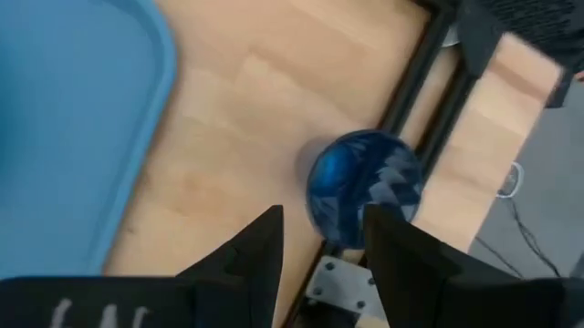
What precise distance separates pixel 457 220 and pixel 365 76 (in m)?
0.207

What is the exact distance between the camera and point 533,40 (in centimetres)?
61.9

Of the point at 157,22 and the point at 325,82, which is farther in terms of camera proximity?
the point at 325,82

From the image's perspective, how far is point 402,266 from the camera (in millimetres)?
74

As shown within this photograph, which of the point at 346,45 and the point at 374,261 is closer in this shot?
the point at 374,261

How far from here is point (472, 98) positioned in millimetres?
323

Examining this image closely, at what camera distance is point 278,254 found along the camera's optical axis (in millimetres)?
90

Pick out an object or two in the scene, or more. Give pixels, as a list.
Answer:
- cup (365, 187)

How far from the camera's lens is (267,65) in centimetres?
29.1

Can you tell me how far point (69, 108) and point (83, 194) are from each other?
80 mm

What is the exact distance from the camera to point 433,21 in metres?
0.298

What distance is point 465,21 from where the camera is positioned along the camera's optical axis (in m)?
0.295

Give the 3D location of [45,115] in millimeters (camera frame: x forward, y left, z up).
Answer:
(261, 223, 46)

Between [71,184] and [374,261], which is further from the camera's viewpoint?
[71,184]

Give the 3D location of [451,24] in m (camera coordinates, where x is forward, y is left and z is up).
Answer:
(0.296, -0.160, 0.144)

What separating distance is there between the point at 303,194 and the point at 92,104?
220 mm

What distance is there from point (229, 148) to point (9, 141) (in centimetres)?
19.2

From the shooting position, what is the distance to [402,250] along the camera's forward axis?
73 millimetres
